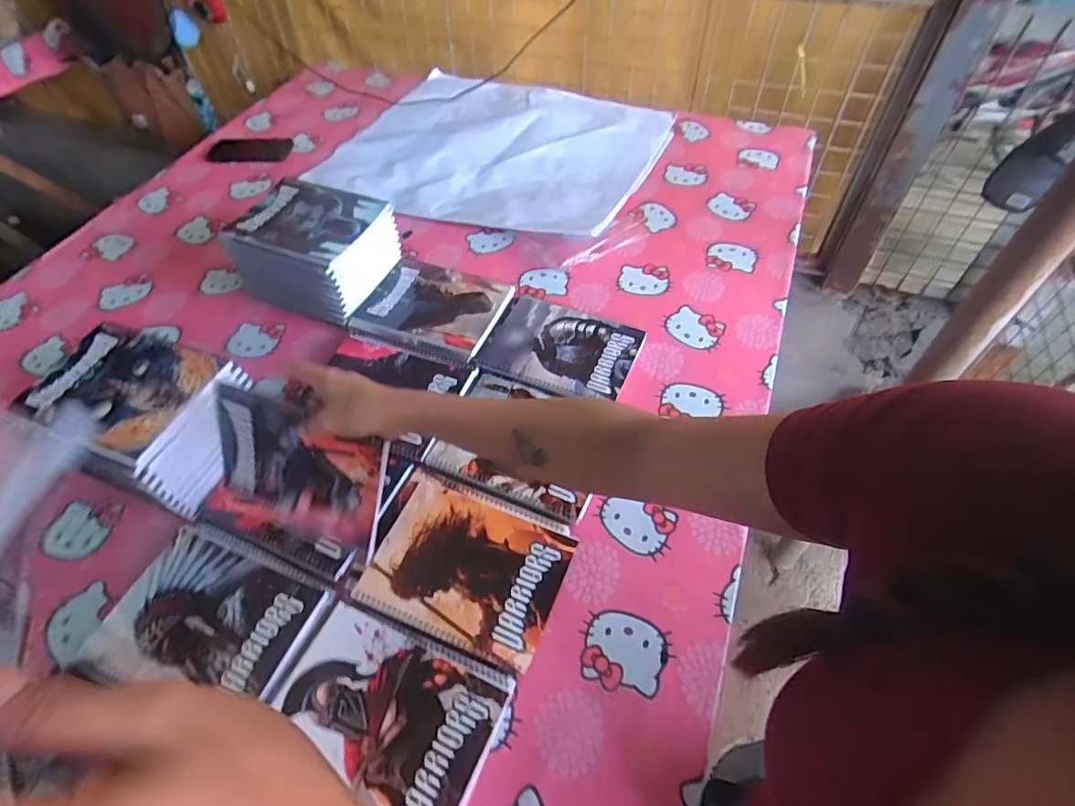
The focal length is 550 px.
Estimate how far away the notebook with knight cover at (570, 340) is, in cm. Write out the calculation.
Endpoints: (492, 330), (628, 374)
True size ~ 19.9 cm
Size in the image = sqrt((628 - 492)**2 + (374 - 330)**2) = 143 px
Distance = focal length * true size / size in the image = 550 * 19.9 / 143 = 76.5 cm
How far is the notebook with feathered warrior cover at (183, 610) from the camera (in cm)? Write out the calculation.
Endpoints: (67, 671), (331, 598)
True size ~ 27.7 cm
Size in the image = sqrt((331 - 67)**2 + (671 - 598)**2) = 274 px
Distance = focal length * true size / size in the image = 550 * 27.7 / 274 = 55.6 cm
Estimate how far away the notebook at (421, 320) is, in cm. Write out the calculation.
Endpoints: (347, 327), (514, 288)
True size ~ 25.3 cm
Size in the image = sqrt((514 - 347)**2 + (327 - 288)**2) = 171 px
Distance = focal length * true size / size in the image = 550 * 25.3 / 171 = 81.4 cm
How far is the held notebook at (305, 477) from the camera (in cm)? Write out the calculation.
Endpoints: (220, 440), (381, 482)
True size ~ 17.7 cm
Size in the image = sqrt((381 - 220)**2 + (482 - 440)**2) = 166 px
Distance = focal length * true size / size in the image = 550 * 17.7 / 166 = 58.6 cm
